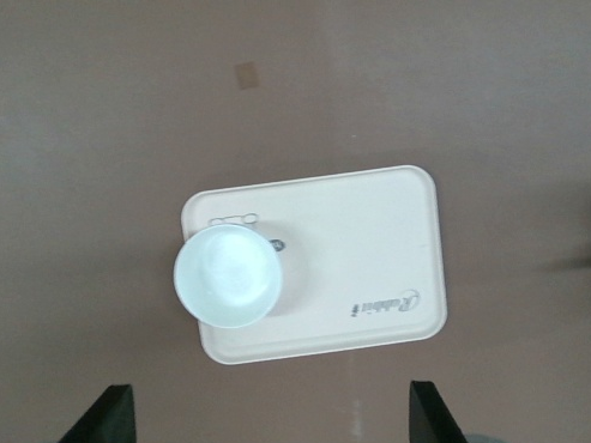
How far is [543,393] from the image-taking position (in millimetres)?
603

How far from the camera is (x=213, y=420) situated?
607 millimetres

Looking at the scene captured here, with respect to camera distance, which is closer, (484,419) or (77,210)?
(77,210)

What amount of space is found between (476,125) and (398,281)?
8.44 inches

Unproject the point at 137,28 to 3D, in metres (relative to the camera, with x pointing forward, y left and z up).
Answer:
(0.541, 0.185, 0.227)

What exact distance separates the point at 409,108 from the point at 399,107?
12 millimetres

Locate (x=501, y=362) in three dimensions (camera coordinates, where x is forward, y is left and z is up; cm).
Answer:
(59.7, -26.8, -18.3)

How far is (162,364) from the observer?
23.49 inches

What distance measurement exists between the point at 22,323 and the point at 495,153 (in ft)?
2.059

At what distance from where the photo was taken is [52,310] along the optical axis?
23.12 inches

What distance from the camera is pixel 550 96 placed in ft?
1.810

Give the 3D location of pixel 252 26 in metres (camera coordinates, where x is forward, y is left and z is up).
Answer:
(0.541, 0.050, 0.228)

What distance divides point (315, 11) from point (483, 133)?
0.248m

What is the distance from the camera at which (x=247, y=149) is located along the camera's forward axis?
56.0 cm

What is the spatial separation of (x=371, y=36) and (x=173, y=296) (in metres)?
0.397

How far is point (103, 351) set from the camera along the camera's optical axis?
59.4cm

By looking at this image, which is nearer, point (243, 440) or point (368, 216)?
point (368, 216)

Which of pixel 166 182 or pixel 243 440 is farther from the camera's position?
pixel 243 440

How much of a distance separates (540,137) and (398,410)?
390 mm

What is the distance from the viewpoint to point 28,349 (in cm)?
59.4

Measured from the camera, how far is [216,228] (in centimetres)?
52.3
